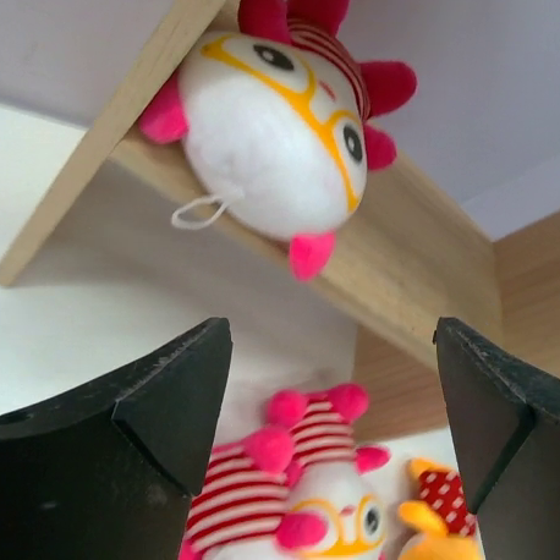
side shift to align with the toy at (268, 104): left 3.3 cm
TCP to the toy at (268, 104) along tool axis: 12.1 cm
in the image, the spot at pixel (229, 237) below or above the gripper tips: above
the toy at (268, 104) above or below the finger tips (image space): above
